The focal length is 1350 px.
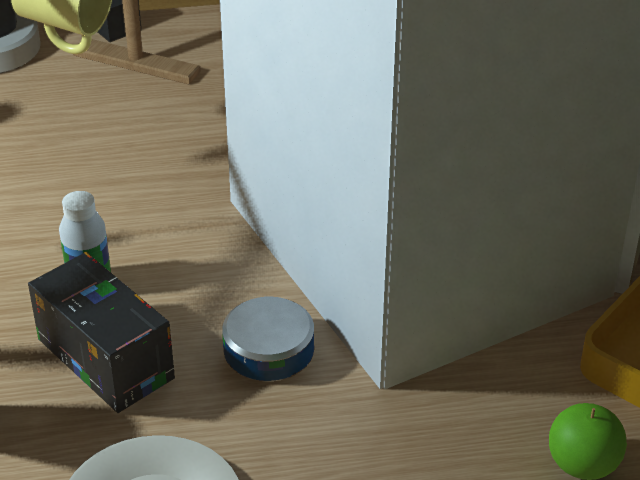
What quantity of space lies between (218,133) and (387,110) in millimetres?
523

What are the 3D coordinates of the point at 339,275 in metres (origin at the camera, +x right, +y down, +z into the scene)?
(0.018, 0.032, 1.234)

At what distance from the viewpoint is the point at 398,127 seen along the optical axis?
1.04 m

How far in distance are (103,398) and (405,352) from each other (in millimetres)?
276

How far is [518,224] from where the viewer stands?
3.898ft

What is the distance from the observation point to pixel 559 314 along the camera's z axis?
51.23 inches

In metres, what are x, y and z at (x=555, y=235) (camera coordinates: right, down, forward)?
(0.214, -0.004, 1.224)

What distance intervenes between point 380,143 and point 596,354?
308mm

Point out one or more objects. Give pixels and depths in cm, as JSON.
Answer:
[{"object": "can", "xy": [268, 339], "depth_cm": 123.2}]

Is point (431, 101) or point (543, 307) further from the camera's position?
point (543, 307)

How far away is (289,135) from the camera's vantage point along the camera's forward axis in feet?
4.05

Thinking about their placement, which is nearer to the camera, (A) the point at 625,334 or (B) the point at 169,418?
(B) the point at 169,418

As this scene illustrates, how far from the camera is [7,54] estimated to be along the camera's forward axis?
161.3 cm

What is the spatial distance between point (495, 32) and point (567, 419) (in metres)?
0.33

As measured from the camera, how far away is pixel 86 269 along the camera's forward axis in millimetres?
1246

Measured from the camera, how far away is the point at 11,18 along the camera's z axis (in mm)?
1627

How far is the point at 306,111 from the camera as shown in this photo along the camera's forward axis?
1.18m
